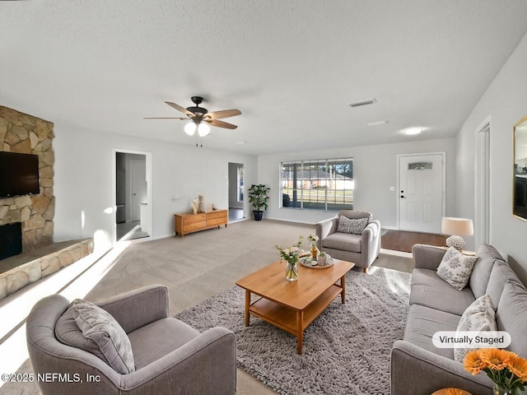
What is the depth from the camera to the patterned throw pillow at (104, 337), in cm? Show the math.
Edge pixels: (73, 302), (135, 369)
True size across the view ≈ 40.9 cm
Apparent size = √((135 - 73)² + (369 - 302)²) = 91 px
Focal length ≈ 230 px
Distance from the camera = focal length · true size / apparent size = 230 · 40.9 / 91 = 103.4 cm
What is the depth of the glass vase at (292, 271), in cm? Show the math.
Edge pixels: (291, 263), (291, 281)
True size across the view ≈ 18.5 cm
Apparent size = 281 - 263 = 18 px
Distance from the camera = focal length · true size / apparent size = 230 · 18.5 / 18 = 236.4 cm
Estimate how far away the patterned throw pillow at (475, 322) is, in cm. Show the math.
Edge pixels: (488, 295), (455, 360)
True size across the view ≈ 40.9 cm
Apparent size = √((488 - 455)² + (360 - 295)²) = 73 px
Distance from the camera = focal length · true size / apparent size = 230 · 40.9 / 73 = 128.9 cm
